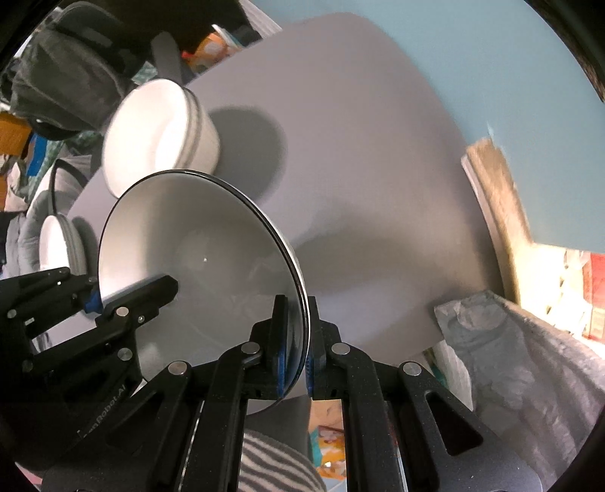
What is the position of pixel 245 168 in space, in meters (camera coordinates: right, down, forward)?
(-0.042, -0.071, 0.200)

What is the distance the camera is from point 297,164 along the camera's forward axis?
0.191 metres

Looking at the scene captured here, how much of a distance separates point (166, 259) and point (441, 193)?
0.727ft

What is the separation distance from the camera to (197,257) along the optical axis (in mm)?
147

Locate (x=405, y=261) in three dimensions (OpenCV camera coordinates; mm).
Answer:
(95, 11, 180)

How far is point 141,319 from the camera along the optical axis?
11.6cm

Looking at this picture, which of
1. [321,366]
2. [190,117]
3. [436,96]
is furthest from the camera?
[436,96]

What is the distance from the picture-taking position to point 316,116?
0.602 feet

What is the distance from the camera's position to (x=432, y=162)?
6.61 inches

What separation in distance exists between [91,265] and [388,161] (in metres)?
0.406

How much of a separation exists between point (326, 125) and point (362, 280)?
0.136 meters

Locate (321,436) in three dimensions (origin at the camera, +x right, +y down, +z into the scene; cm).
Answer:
(13.7, 89.3, 83.8)

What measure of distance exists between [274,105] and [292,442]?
0.427m

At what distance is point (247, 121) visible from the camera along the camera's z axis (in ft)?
0.641

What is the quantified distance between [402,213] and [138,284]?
20.8 cm

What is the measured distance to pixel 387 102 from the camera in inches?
6.69

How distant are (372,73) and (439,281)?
0.203m

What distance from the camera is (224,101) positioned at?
0.198 meters

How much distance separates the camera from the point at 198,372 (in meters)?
0.068

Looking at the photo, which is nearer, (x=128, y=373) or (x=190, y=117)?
(x=128, y=373)

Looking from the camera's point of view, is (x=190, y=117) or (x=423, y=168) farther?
(x=423, y=168)

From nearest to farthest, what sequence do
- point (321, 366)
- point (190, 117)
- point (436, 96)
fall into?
1. point (321, 366)
2. point (190, 117)
3. point (436, 96)

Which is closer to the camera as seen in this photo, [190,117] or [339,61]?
[190,117]
